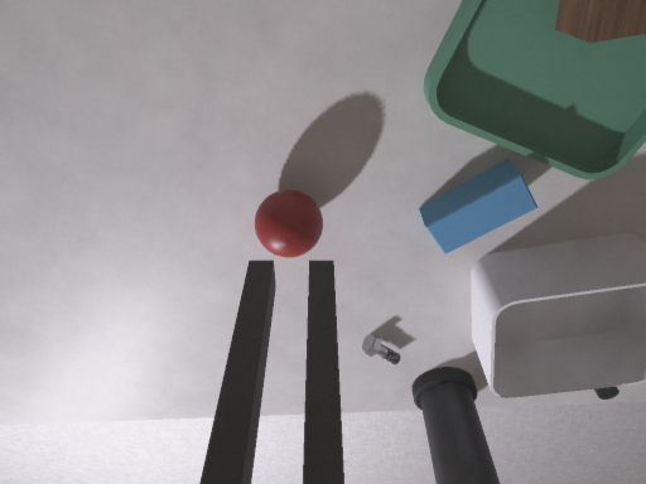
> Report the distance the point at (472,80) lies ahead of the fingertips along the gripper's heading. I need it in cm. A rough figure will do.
about 25 centimeters
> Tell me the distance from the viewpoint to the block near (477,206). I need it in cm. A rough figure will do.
about 39 centimeters
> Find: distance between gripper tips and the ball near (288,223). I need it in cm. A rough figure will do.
about 23 centimeters
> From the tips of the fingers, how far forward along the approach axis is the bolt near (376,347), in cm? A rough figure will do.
about 24 centimeters
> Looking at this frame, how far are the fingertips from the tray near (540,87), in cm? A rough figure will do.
about 32 centimeters
